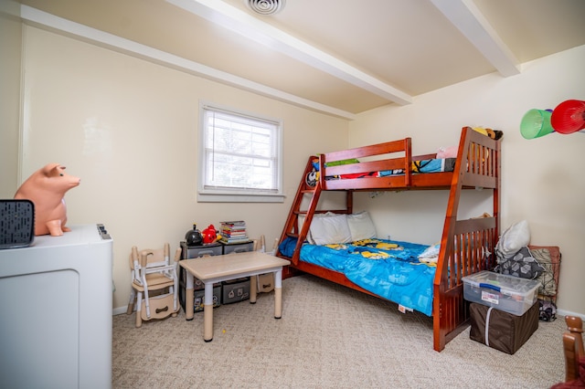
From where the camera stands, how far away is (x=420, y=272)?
2.17 meters

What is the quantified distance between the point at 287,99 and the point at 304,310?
2.69m

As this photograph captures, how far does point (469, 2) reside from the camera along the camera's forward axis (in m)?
1.86

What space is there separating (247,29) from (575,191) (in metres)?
3.29

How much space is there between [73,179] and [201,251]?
5.36 ft

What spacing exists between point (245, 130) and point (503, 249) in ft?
10.3

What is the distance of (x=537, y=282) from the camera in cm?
221

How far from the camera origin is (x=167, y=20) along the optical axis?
2.16 meters

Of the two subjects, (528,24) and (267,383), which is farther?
(528,24)

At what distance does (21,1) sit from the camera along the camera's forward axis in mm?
1981

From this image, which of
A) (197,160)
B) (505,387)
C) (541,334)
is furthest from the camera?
(197,160)

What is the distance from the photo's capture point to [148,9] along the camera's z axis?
2.04m

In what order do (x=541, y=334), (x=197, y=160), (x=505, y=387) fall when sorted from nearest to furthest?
(x=505, y=387), (x=541, y=334), (x=197, y=160)

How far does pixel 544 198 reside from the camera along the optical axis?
264 cm

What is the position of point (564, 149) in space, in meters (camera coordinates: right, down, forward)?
(2.61, -0.43, 2.53)

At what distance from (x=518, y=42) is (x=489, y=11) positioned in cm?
67

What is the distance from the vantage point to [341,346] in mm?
2006

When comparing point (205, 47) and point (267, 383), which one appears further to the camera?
point (205, 47)

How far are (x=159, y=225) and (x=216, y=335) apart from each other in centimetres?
129

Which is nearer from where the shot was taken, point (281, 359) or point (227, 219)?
point (281, 359)

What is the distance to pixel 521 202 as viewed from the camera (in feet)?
9.10

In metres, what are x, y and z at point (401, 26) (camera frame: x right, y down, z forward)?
(0.92, -1.42, 2.22)

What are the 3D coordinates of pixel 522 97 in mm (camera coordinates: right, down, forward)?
(2414, -1022, 2773)
